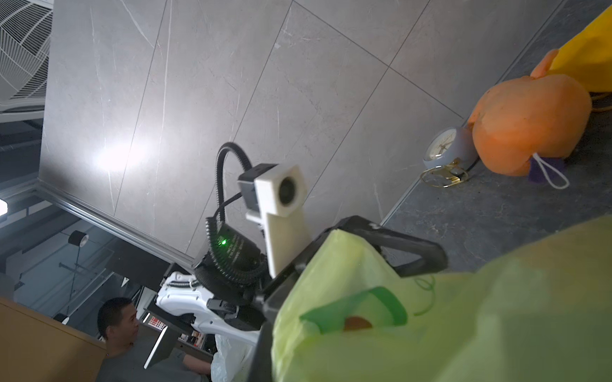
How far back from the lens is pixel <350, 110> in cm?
59.0 centimeters
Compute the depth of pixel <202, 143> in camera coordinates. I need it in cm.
60.2 centimeters
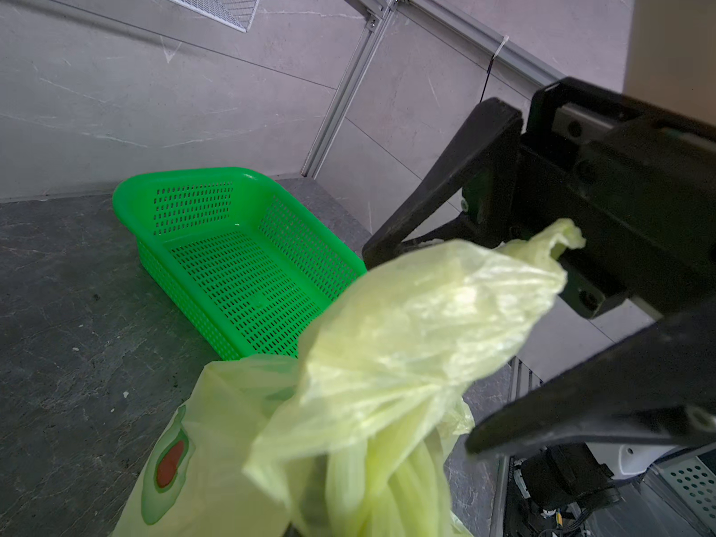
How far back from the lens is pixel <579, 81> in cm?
11.1 centimeters
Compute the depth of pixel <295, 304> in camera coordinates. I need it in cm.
50.2 centimeters
